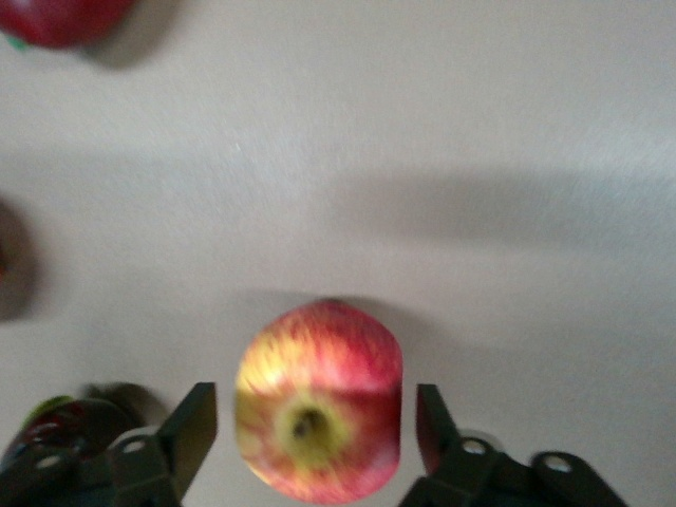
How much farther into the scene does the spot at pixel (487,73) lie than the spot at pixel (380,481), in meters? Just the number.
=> 0.025
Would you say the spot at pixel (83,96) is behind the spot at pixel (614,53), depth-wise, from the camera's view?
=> Yes
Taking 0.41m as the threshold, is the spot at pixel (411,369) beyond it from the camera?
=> No
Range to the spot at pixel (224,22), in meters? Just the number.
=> 0.177
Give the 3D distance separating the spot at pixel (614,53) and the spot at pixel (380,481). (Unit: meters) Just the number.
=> 0.186
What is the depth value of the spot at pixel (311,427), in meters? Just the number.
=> 0.139
